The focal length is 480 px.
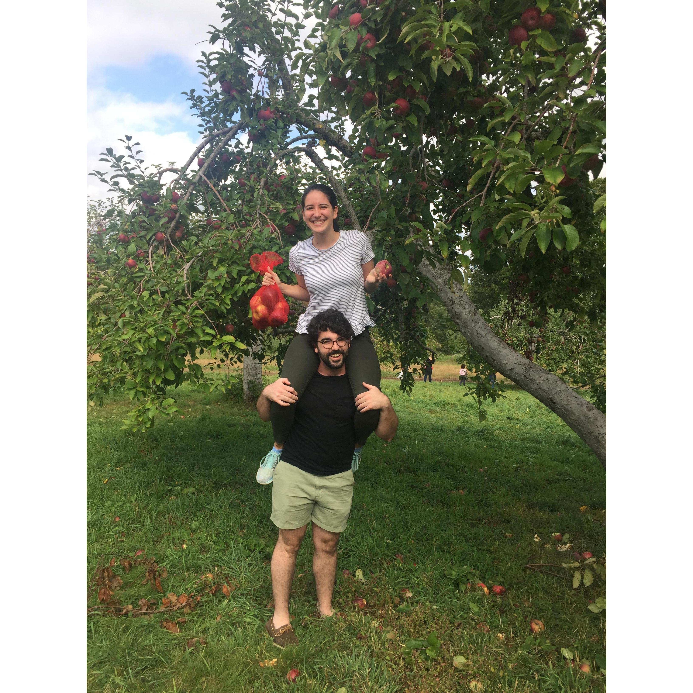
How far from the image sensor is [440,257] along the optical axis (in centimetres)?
275

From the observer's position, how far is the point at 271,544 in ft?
12.0

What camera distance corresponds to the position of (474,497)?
16.3 feet

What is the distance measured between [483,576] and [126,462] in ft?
14.0

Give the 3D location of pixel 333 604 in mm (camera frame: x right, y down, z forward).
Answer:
(-80, 1547, 2885)

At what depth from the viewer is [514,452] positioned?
7457mm

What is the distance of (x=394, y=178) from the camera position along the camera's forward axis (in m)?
2.86

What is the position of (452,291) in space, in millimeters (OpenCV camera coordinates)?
(714, -369, 3234)

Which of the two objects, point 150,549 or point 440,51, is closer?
point 440,51

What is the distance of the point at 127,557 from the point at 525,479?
4399 mm

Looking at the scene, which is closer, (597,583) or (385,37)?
(385,37)

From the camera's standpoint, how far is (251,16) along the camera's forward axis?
12.3 ft

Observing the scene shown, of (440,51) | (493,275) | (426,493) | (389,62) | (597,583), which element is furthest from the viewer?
(493,275)

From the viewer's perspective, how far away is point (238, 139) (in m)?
4.14

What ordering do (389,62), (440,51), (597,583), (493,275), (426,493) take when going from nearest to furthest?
(440,51), (389,62), (597,583), (426,493), (493,275)

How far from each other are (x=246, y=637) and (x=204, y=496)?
216 centimetres

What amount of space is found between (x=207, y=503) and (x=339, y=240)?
302 centimetres

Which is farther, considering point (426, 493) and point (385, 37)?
point (426, 493)

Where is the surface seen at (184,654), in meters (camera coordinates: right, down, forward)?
(-0.82, 1.56, 2.43)

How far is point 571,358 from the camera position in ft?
28.8

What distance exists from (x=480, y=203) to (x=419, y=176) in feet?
2.96

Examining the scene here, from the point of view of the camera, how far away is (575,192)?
3207 mm

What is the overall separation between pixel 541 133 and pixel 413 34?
998 millimetres
